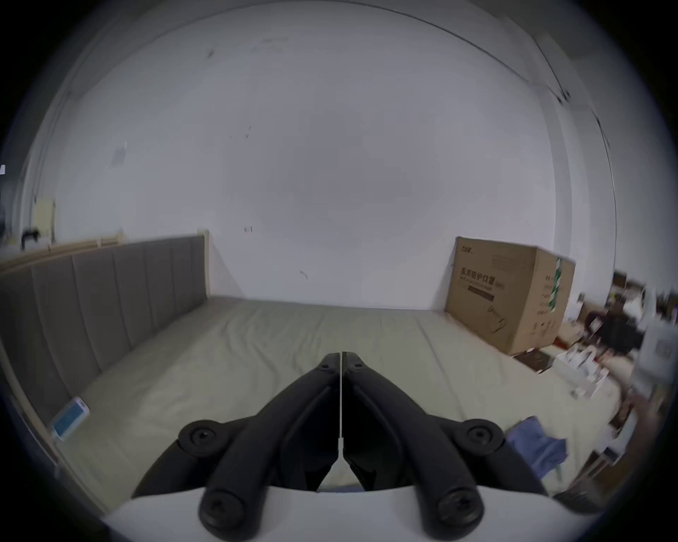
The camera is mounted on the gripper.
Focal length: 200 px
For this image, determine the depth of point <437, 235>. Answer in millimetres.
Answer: 1129 mm
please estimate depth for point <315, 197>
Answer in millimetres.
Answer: 1024 mm
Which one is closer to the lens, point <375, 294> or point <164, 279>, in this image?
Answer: point <164, 279>
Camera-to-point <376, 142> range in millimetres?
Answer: 986 mm
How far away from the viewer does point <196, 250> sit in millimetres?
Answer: 884 mm
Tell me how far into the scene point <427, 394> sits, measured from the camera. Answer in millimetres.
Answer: 463 mm
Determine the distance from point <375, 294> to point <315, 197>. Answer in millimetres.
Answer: 650 mm
